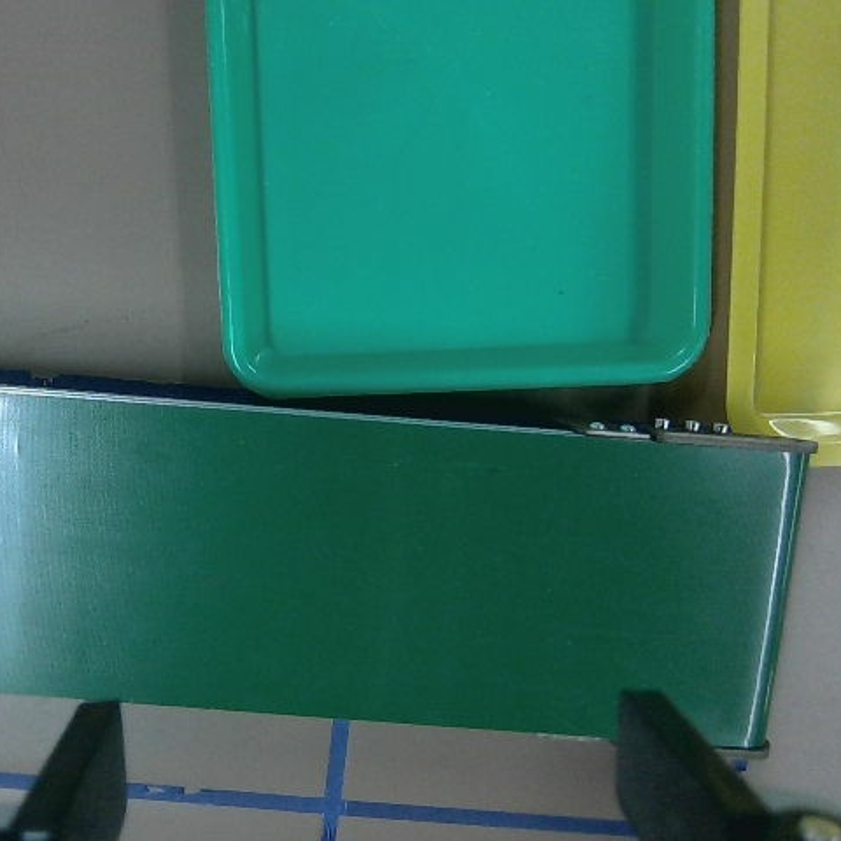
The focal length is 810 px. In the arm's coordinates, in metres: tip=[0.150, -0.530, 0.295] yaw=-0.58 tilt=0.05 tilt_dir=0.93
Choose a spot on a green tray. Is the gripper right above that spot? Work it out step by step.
Green tray: pixel (463, 184)
Where the gripper would land: (330, 510)
Gap right in the image ≈ 0.076 m
Gap up in the image ≈ 0.163 m
Image right, in the arm's axes = (cos(yaw), sin(yaw)) = (cos(-0.58), sin(-0.58)) = (0.836, -0.548)
Image up, in the arm's axes = (-sin(yaw), cos(yaw)) = (0.548, 0.836)
Move = gap right * image right + gap up * image up = 0.076 * (0.836, -0.548) + 0.163 * (0.548, 0.836) = (0.153, 0.095) m
Target = tip + move = (0.150, -0.530) + (0.153, 0.095) = (0.303, -0.435) m
Distance to move = sqrt(0.153^2 + 0.095^2) = 0.180 m
Lined up (within 0.02 m)? 0.180 >= 0.02, so no
